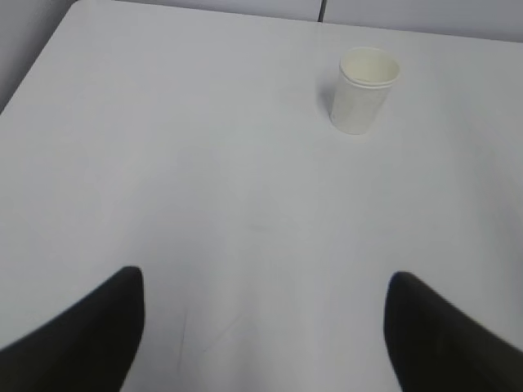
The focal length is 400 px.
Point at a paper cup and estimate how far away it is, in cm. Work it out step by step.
Position in the image: (369, 69)
Opposite edges: (336, 127), (379, 50)
Apparent span = sqrt((379 - 336)**2 + (127 - 50)**2) = 88 px
Actual span ~ 10.1 cm
Distance from the camera = focal length * actual span / apparent span = 400 * 10.1 / 88 = 45.9 cm
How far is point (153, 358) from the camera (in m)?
0.319
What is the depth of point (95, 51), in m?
0.562
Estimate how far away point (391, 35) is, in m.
0.651
